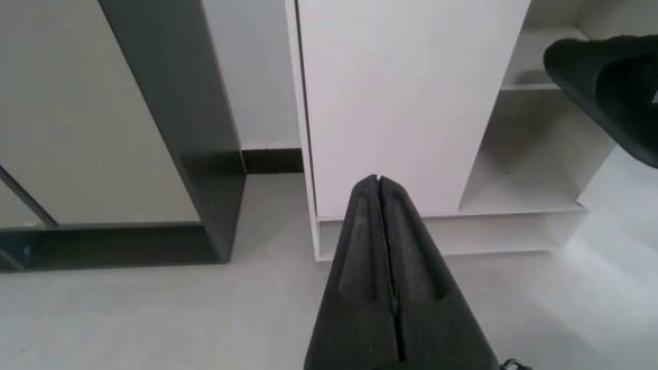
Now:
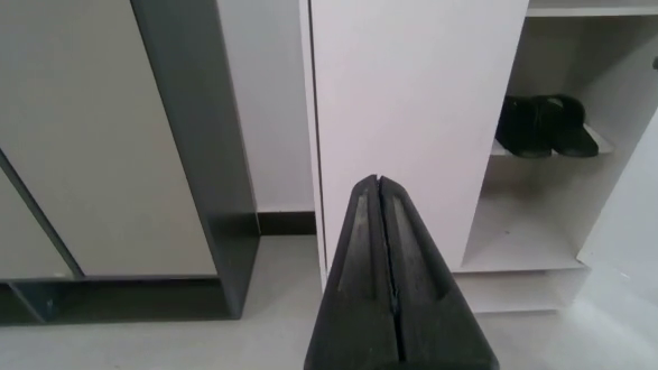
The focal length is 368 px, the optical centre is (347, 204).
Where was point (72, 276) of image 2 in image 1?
[44, 225]
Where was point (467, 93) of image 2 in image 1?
[480, 18]
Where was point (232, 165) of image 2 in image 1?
[209, 100]
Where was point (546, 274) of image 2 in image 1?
[543, 216]
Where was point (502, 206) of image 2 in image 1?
[502, 146]
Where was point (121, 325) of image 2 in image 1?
[106, 271]
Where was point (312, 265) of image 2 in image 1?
[301, 204]
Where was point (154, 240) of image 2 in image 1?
[127, 187]
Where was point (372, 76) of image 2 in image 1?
out of view
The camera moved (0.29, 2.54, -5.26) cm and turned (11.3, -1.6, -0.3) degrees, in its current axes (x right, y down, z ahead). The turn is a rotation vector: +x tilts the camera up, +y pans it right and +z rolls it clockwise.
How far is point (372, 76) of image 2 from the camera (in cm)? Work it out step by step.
In image 1: out of view, so can't triangulate
Estimated depth: about 51.3 cm
